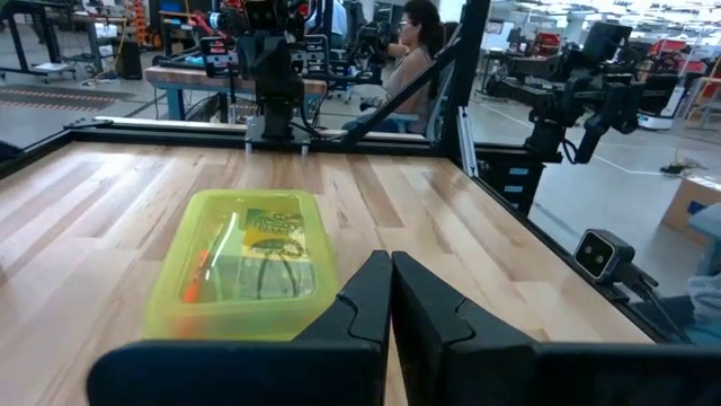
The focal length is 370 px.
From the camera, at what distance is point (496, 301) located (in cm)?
36.2

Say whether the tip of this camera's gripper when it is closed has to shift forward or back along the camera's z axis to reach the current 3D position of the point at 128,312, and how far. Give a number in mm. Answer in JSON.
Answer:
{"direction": "forward", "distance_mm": 188}

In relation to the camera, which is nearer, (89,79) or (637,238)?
(637,238)

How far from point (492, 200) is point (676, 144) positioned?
5.044 metres

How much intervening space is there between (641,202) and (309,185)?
3.234 m

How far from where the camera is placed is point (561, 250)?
1.499 ft

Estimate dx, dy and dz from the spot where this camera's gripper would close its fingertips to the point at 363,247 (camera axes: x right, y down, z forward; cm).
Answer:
(-1.0, 2.8, 31.2)

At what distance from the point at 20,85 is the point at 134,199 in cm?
460.6

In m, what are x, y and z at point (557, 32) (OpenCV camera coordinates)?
(2.103, -1.891, 3.924)

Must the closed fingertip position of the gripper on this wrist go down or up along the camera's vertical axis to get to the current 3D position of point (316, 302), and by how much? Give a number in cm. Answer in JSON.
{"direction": "down", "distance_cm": 5.0}

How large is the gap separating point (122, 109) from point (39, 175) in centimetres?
328.7

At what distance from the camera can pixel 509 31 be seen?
12.590ft

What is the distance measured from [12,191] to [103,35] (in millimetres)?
4781

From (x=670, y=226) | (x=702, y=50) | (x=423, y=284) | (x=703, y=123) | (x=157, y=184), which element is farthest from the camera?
(x=703, y=123)

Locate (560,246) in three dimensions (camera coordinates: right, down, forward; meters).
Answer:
(0.254, 0.052, 0.468)

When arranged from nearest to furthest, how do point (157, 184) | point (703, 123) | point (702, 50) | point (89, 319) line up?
point (89, 319) → point (157, 184) → point (702, 50) → point (703, 123)

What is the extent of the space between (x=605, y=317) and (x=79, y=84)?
16.574ft

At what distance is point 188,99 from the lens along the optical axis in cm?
181.8

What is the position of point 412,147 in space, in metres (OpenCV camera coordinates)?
(0.101, -0.121, 0.748)

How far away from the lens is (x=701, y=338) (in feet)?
1.144

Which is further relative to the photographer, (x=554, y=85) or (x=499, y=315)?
(x=554, y=85)

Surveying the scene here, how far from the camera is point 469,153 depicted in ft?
2.258

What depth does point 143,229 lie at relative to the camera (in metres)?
0.406

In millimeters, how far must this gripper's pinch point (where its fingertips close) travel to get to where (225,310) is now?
173

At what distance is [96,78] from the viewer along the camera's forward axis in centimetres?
413.9

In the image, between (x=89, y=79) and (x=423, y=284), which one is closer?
(x=423, y=284)

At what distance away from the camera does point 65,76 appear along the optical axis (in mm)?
4147
